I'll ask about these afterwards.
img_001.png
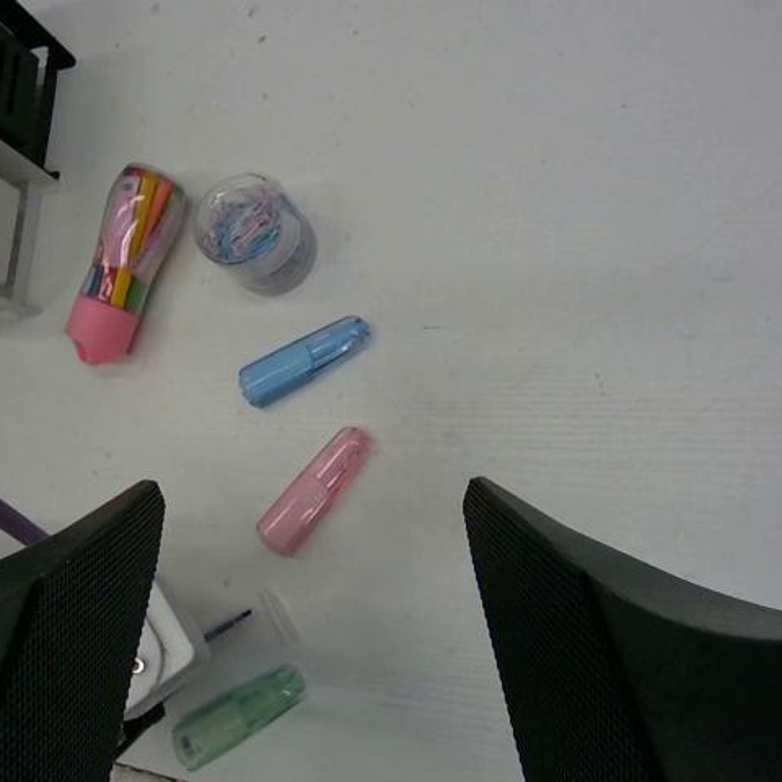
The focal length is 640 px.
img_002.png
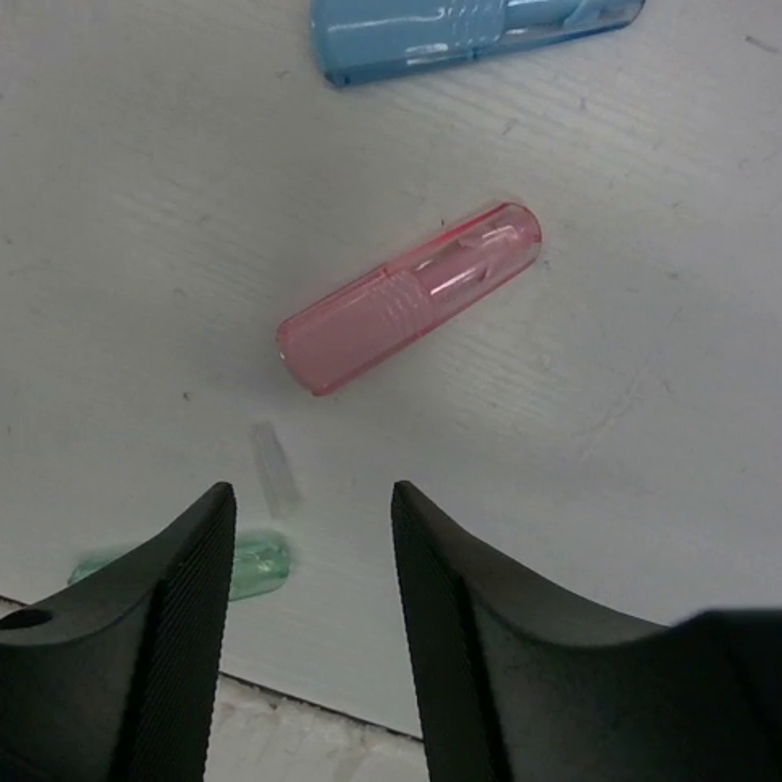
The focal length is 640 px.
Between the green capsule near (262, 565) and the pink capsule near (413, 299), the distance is 11.1 cm.
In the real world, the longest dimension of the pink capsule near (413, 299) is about 8.5 cm.
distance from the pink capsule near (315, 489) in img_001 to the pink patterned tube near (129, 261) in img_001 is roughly 19.0 cm
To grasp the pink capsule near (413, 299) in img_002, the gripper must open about 2.4 cm.
